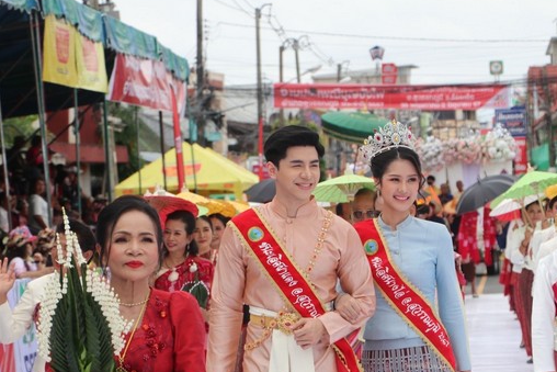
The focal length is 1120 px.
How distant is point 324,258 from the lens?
4360mm

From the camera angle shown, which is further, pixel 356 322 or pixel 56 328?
pixel 356 322

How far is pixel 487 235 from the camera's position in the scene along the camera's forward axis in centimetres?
2163

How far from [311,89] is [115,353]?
3163 cm

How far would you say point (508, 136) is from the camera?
27.7 meters

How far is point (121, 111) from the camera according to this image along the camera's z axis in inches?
1164

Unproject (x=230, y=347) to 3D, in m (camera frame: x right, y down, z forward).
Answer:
(-0.19, 0.63, 4.38)

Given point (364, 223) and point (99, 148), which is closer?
point (364, 223)

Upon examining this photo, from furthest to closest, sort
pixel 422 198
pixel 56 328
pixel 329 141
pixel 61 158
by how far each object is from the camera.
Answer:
pixel 329 141, pixel 61 158, pixel 422 198, pixel 56 328

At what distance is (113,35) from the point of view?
13.4 meters

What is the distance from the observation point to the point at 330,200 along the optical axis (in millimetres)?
9897

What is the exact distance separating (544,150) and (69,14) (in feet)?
130

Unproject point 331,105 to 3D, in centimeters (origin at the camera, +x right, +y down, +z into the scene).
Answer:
(165, -249, 3488)

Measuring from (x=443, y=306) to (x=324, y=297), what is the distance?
2.67ft

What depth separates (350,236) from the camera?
14.5ft

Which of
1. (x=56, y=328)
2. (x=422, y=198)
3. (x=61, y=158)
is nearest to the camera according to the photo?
(x=56, y=328)

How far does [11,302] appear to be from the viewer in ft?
30.4

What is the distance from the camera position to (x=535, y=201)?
12449 mm

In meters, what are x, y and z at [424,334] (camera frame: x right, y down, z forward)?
(0.63, 0.64, 4.81)

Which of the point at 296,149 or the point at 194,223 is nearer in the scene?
the point at 296,149

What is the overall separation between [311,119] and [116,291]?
55499 mm

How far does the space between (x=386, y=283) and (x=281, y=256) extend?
688mm

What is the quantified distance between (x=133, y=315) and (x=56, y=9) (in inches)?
329
